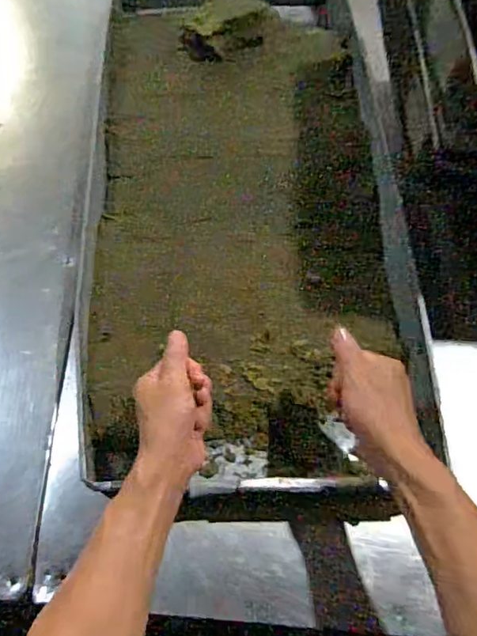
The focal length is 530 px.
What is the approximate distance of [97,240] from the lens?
0.651m

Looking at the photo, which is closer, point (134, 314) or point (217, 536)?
point (217, 536)

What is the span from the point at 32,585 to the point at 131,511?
0.210 m

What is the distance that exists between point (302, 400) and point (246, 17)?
60.8 cm

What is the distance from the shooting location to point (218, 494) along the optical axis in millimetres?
515

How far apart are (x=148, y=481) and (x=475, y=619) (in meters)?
0.249

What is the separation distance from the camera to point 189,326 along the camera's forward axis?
63.2cm

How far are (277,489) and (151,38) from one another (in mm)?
674

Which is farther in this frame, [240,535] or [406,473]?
[240,535]

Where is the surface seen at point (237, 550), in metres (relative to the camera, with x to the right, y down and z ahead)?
(-0.002, 0.233, 0.527)

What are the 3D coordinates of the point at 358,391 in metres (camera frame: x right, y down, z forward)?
(0.103, 0.065, 0.480)

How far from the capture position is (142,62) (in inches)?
31.27

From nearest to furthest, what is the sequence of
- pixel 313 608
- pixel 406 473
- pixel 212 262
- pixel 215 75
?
pixel 406 473 < pixel 313 608 < pixel 212 262 < pixel 215 75

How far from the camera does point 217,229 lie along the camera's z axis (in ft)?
2.290

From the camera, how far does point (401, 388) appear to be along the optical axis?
48.8 centimetres

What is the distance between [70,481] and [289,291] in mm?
336

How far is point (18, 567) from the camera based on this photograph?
521 mm

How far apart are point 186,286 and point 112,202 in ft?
0.519

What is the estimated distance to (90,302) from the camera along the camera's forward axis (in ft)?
1.993

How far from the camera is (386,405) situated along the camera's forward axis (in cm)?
47.1

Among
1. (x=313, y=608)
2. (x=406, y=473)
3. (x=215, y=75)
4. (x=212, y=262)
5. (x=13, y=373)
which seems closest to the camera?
(x=406, y=473)

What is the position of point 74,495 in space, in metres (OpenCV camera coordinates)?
(-0.182, 0.198, 0.565)

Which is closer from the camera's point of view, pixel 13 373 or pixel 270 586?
pixel 270 586
